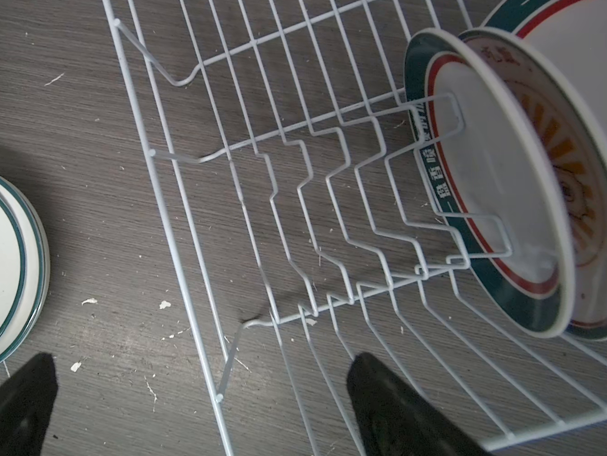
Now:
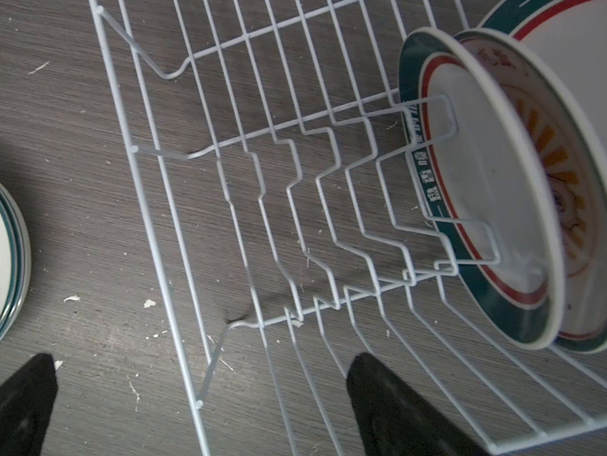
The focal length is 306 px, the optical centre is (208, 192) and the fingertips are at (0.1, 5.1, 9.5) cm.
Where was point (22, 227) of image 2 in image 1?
[42, 232]
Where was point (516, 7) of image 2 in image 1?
[519, 6]
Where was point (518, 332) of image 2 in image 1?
[531, 321]
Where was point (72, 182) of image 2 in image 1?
[88, 188]
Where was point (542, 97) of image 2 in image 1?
[546, 92]
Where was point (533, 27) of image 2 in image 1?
[536, 24]
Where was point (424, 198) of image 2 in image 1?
[434, 195]
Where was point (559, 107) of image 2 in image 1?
[563, 100]
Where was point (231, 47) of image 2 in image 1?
[240, 53]
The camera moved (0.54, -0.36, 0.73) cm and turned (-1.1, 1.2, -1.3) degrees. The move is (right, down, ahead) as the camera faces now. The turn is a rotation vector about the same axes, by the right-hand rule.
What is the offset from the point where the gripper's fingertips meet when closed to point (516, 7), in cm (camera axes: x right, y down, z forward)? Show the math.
In image 1: (519, 6)
Lens distortion: small
Corrected for the turn = (519, 6) rotated by (1.1, -1.2, 1.3) degrees = (514, 9)
Disparity in x = 514 − 516 = -2 px, too small to triangulate
Depth ≈ 17.7 cm
Right of the camera ≈ 17.9 cm
Down from the camera ≈ -10.0 cm
Offset = (right, down, depth) − fingertips = (17.9, -10.0, 17.7) − (0.1, 5.1, 9.5) = (17.8, -15.1, 8.2) cm
Would the fingertips close on that exact spot? no
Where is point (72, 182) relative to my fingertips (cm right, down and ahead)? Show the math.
In image 1: (88, 188)
Lens distortion: small
Corrected for the turn = (88, 188) rotated by (1.1, -1.2, 1.3) degrees = (81, 179)
Disparity in x = 81 − 72 = 9 px, too small to triangulate
Depth ≈ 30.4 cm
Right of the camera = (x − centre x) × depth ÷ focal length = (72 − 208) × 30.4 ÷ 306 = -13.5 cm
Down from the camera = (y − centre y) × depth ÷ focal length = (182 − 192) × 30.4 ÷ 306 = -1.0 cm
Offset = (right, down, depth) − fingertips = (-13.5, -1.0, 30.4) − (0.1, 5.1, 9.5) = (-13.6, -6.1, 20.9) cm
Would the fingertips close on that exact spot? no
